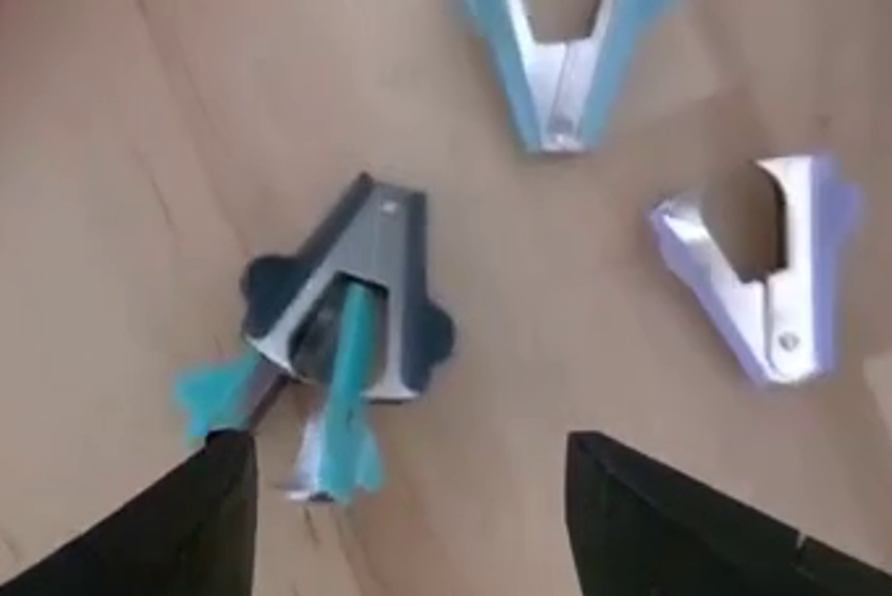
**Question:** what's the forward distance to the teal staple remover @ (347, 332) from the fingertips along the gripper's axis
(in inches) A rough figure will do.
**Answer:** 4

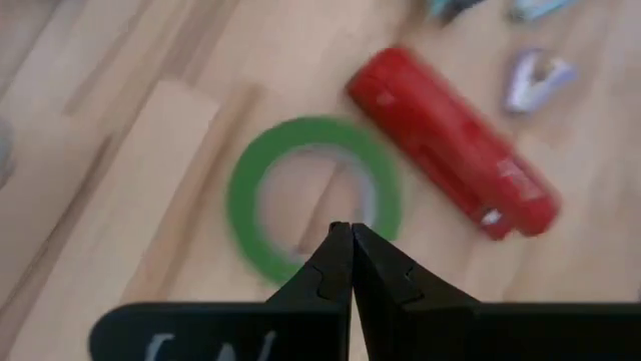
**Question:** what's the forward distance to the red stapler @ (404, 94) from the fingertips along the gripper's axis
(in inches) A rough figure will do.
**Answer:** 5

